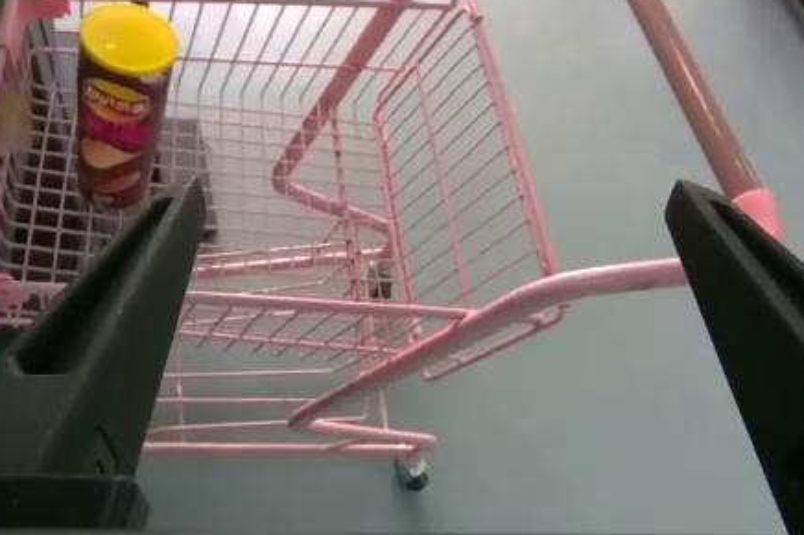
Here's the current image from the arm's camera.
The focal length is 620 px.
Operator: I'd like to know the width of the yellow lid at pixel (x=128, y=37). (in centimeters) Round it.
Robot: 7 centimeters
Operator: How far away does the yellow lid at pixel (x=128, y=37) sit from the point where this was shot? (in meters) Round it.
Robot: 0.45 meters
